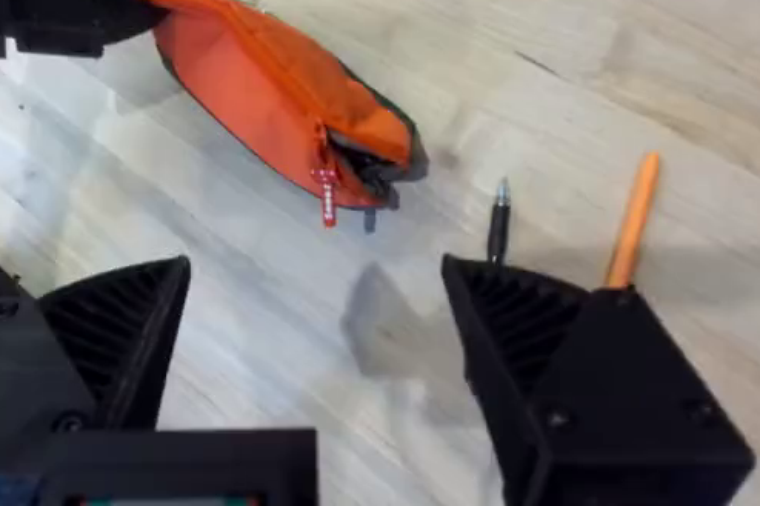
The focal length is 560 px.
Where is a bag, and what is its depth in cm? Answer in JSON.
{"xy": [320, 126], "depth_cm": 32.6}
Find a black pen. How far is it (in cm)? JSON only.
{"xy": [497, 237], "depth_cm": 36.8}
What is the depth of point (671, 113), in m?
0.347
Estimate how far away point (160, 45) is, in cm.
42.4
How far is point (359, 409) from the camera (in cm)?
40.2
